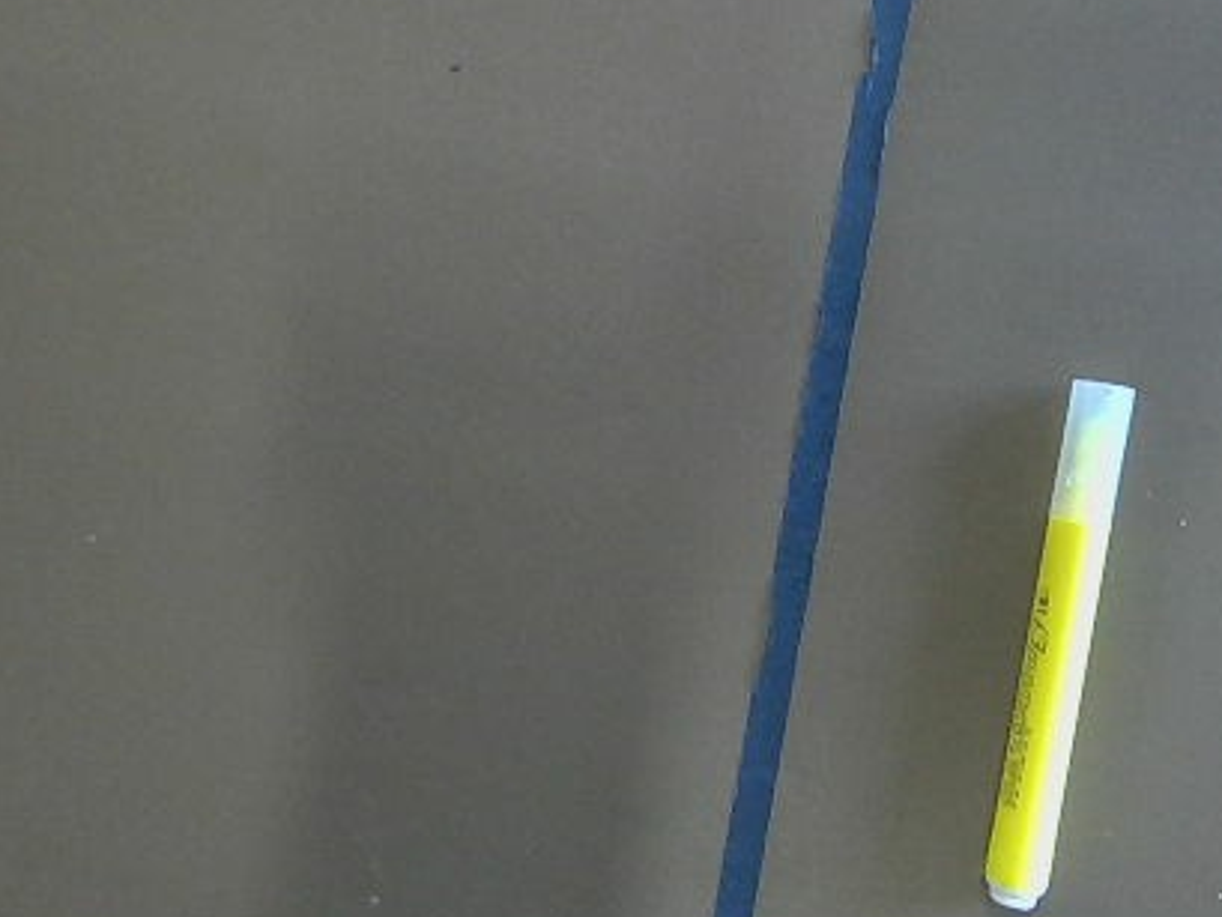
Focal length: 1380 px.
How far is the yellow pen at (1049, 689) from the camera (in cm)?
34.5
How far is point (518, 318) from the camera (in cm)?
36.1
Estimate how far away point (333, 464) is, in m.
0.363
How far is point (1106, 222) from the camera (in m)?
0.354
